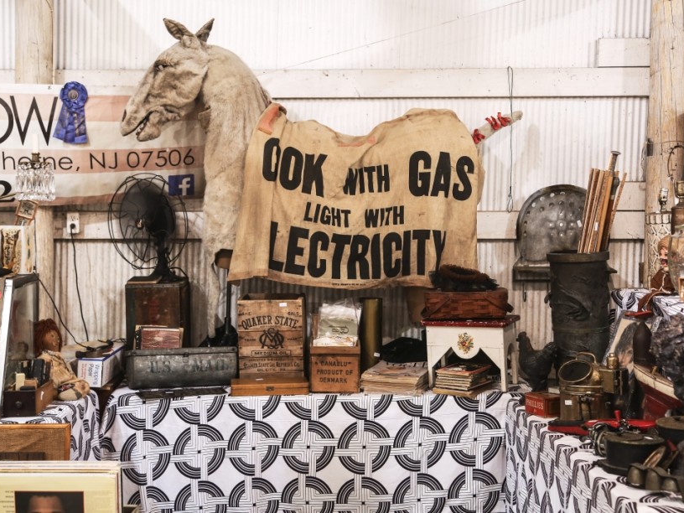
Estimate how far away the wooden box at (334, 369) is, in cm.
428.1
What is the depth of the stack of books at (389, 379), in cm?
428.1
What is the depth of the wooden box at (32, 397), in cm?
357.0
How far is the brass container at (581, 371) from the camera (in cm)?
361.1
